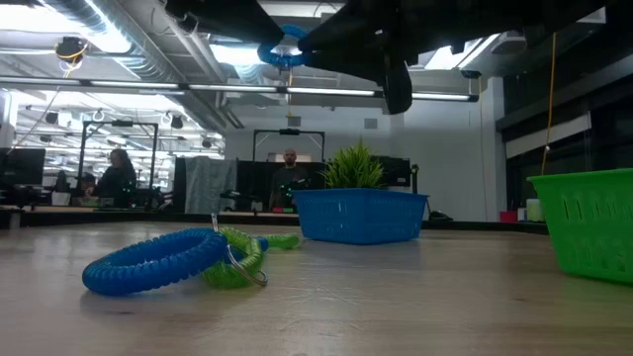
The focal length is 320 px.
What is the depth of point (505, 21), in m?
0.27
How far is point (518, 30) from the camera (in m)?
0.33
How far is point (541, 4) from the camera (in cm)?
26.1
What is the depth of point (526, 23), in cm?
27.8
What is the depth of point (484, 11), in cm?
26.4
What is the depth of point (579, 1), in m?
0.27
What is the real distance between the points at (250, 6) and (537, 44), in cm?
25.3
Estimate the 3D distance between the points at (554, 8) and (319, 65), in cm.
19.9
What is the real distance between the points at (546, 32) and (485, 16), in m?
0.05
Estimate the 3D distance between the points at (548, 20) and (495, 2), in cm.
4.6
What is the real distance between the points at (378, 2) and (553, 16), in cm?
14.2
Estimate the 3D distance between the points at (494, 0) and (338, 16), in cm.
12.7
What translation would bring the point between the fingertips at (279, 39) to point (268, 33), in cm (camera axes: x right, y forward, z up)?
-0.8, -1.5, -0.1
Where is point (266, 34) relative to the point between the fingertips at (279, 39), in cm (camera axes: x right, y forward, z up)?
-1.0, -1.6, -0.2
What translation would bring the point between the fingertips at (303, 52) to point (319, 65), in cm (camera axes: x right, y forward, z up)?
1.6, 0.3, -1.1
